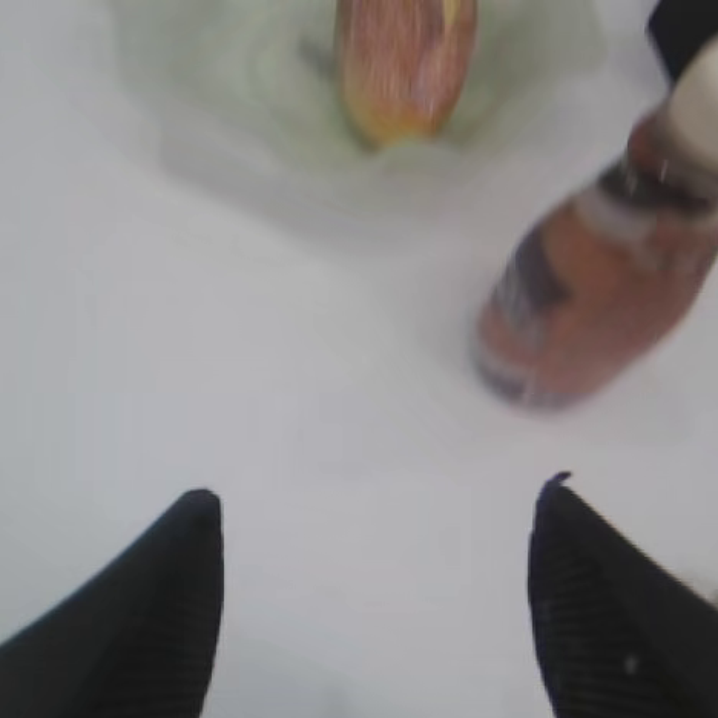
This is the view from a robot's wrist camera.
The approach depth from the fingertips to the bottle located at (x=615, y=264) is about 10.1 cm.
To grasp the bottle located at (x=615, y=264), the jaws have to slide right.
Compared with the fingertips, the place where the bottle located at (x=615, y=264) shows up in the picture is higher.
